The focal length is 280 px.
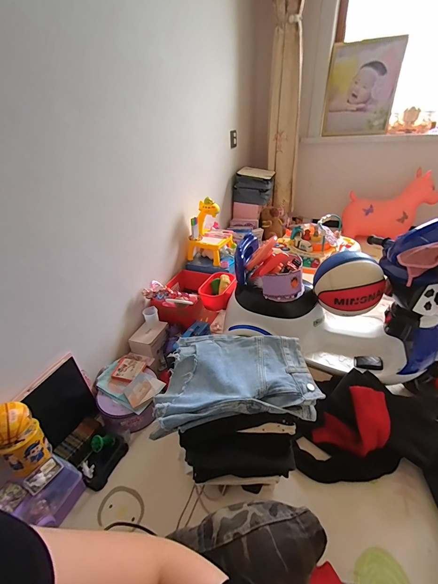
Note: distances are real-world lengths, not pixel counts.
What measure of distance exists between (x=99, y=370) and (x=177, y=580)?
2.635 feet

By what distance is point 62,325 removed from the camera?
0.82 metres

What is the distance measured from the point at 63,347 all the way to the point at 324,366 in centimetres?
81.5

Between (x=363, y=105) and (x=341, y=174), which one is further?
(x=341, y=174)

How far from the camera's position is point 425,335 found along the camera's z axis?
0.80 metres

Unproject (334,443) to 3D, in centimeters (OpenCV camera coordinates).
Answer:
(32.7, 42.9, 77.9)

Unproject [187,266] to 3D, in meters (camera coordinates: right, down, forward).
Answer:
(-0.154, -0.126, 1.358)

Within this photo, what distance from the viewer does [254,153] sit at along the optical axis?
79.76 inches

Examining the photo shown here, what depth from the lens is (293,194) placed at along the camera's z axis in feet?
6.63

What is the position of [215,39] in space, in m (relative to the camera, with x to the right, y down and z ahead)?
(-0.015, -1.070, 1.166)

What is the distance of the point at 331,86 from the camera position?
68.71 inches

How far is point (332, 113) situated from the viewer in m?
1.82

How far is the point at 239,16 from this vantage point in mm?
1468

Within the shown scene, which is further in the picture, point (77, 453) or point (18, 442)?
point (77, 453)

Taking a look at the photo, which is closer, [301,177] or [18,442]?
[18,442]

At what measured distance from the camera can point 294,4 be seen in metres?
1.39

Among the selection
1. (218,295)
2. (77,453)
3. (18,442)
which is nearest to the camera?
(18,442)

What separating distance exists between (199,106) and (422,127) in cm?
144.5

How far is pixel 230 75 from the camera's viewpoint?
1.34m

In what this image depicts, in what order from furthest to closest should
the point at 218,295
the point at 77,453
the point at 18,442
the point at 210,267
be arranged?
the point at 210,267 → the point at 218,295 → the point at 77,453 → the point at 18,442

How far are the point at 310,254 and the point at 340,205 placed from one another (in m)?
1.20

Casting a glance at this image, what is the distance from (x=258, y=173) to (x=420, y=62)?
1.25 metres

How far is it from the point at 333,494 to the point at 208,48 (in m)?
1.66
